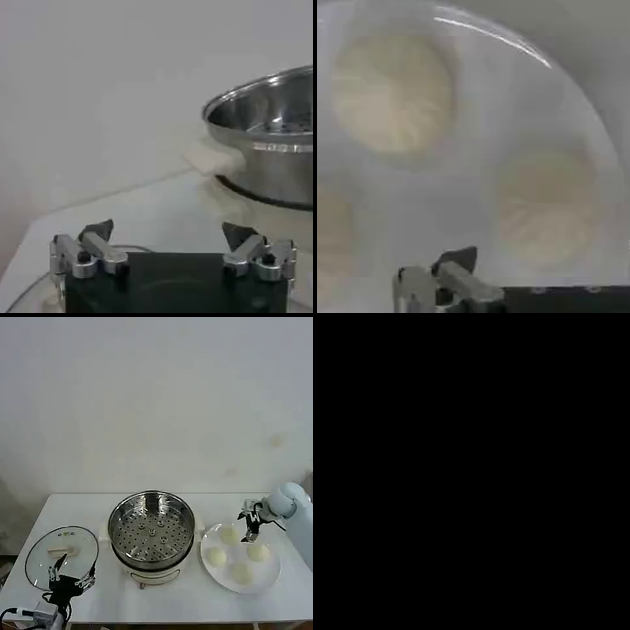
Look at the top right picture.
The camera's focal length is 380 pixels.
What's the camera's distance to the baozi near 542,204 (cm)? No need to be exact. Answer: Approximately 28 cm
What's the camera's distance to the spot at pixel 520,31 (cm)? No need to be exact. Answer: Approximately 30 cm
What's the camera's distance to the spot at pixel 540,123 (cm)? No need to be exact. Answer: Approximately 28 cm
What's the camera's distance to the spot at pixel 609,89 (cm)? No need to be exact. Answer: Approximately 31 cm
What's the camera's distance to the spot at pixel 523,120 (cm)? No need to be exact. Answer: Approximately 28 cm
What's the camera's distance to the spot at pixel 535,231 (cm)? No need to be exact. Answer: Approximately 28 cm
